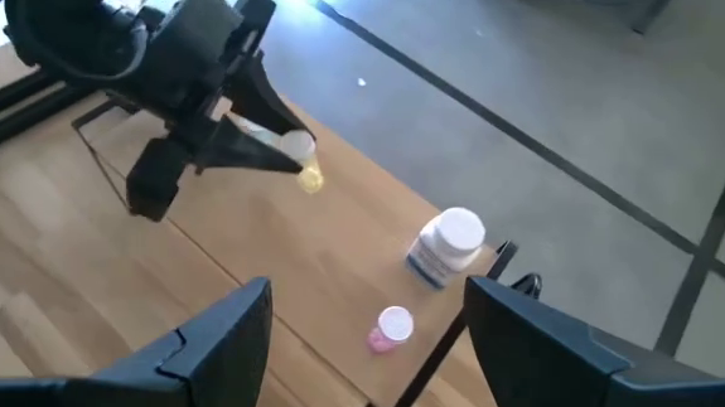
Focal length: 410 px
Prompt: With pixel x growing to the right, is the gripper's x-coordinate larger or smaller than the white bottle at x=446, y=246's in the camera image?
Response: smaller

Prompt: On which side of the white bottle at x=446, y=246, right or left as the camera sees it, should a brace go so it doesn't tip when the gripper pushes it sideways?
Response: right

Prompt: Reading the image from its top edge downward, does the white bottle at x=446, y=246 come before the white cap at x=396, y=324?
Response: yes

